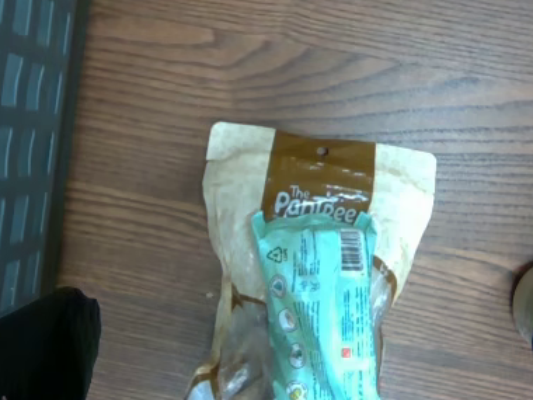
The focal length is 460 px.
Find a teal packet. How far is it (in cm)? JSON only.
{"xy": [314, 249], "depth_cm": 26.6}
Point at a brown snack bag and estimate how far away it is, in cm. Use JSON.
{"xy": [284, 174], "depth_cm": 29.2}
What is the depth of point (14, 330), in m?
0.07
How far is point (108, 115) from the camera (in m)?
0.32
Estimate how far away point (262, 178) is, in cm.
29.1
